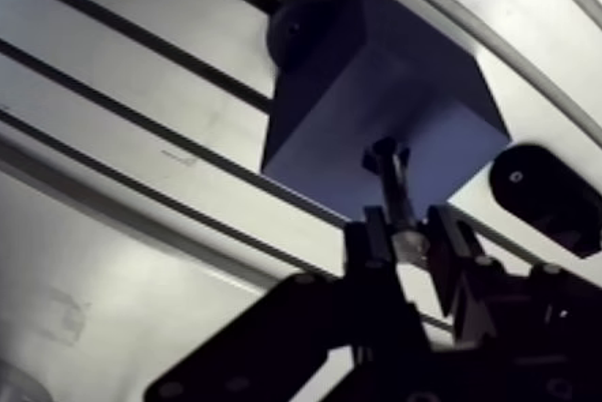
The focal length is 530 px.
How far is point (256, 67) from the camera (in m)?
0.262
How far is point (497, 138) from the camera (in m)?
0.199
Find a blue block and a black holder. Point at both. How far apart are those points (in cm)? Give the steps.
Blue block: pixel (352, 78), depth ≈ 18.4 cm
Black holder: pixel (546, 196), depth ≈ 28.7 cm
Offset in the image plane ≈ 13.3 cm
Depth offset = 28.7 − 18.4 = 10.3 cm
Distance = √(offset in the image plane² + depth offset²) = √(13.3² + 10.3²) = 16.8 cm
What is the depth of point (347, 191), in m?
0.219
